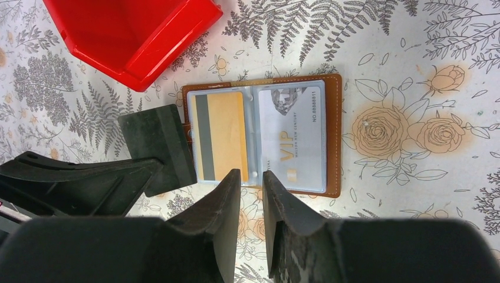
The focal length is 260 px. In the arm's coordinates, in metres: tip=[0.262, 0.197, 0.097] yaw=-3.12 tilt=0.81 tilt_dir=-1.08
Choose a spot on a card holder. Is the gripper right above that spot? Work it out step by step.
Card holder: at (223, 104)
Spot straight below the gripper: (291, 150)
Gap right in the picture ~ -0.066 m
Gap up in the picture ~ 0.038 m
Picture right, in the arm's axes = (cos(yaw), sin(yaw)) = (cos(-3.12), sin(-3.12)) = (-1.000, -0.022)
Picture up, in the arm's axes = (-sin(yaw), cos(yaw)) = (0.022, -1.000)
Move = gap right * picture right + gap up * picture up = -0.066 * (-1.000, -0.022) + 0.038 * (0.022, -1.000) = (0.067, -0.037) m
Goal = tip + move = (0.262, 0.197) + (0.067, -0.037) = (0.329, 0.160) m
Length of the move = sqrt(0.067**2 + (-0.037)**2) = 0.077 m
Lined up (within 0.02 m)? 0.077 >= 0.02, so no
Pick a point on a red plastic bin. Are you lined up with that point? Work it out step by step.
Red plastic bin: at (127, 35)
Spot straight below the gripper: (291, 150)
Gap right in the picture ~ -0.182 m
Gap up in the picture ~ 0.112 m
Picture right, in the arm's axes = (cos(yaw), sin(yaw)) = (cos(-3.12), sin(-3.12)) = (-1.000, -0.022)
Picture up, in the arm's axes = (-sin(yaw), cos(yaw)) = (0.022, -1.000)
Move = gap right * picture right + gap up * picture up = -0.182 * (-1.000, -0.022) + 0.112 * (0.022, -1.000) = (0.184, -0.108) m
Goal = tip + move = (0.262, 0.197) + (0.184, -0.108) = (0.446, 0.089) m
Length of the move = sqrt(0.184**2 + (-0.108)**2) = 0.213 m
Lined up (within 0.02 m)? 0.213 >= 0.02, so no
